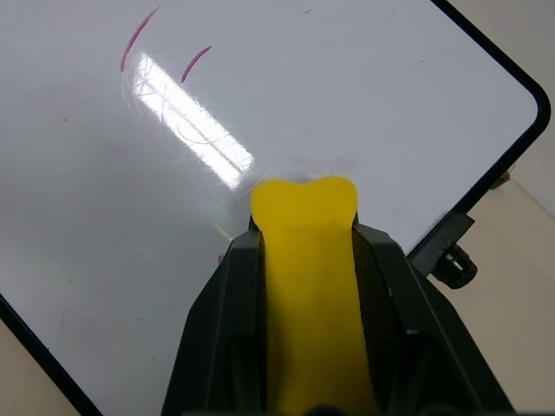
nearer item, pixel column 293, row 41 vs pixel column 287, row 308: pixel column 287, row 308
pixel column 342, row 173 range from camera (inches): 4.8
Euclidean pixel column 441, row 262–pixel column 342, row 173 (inches): 1.8
distance camera to pixel column 537, row 96 (inches): 5.1
pixel column 16, row 270 distance from lens (inches): 4.1
